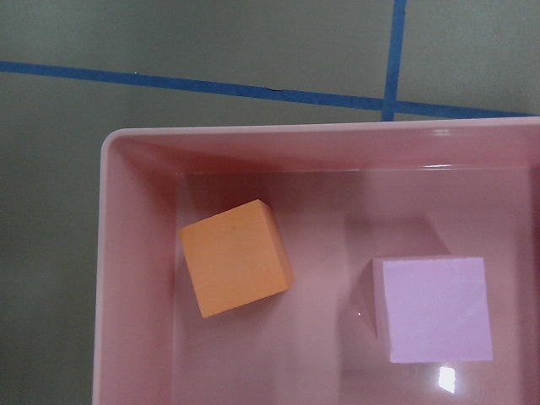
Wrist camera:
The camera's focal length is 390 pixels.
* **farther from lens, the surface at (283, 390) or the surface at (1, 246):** The surface at (1, 246)
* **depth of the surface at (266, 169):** 0.320 m
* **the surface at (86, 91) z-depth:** 0.360 m
